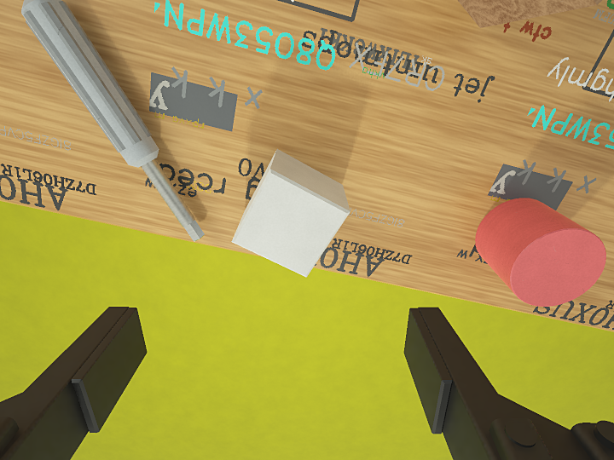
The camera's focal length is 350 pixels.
Along the viewing direction, how far away is the screwdriver at <102, 97>?
[A] 6.1 inches
[B] 12.2 inches
A
Let me check the distance from the cylinder at <540, 252> to the block at <292, 215>.
[A] 4.5 inches
[B] 16.7 inches
[C] 8.7 inches
A
Camera-wise, the block at <292, 215> or point <488, 336>, which is closer?
[A] point <488, 336>
[B] the block at <292, 215>
B
camera to the cylinder at <540, 252> distance pls
[A] 4.1 inches
[B] 6.3 inches
B
I want to know how far point <177, 389> is from the camera.
[A] 55.7 inches
[B] 87.1 inches
A
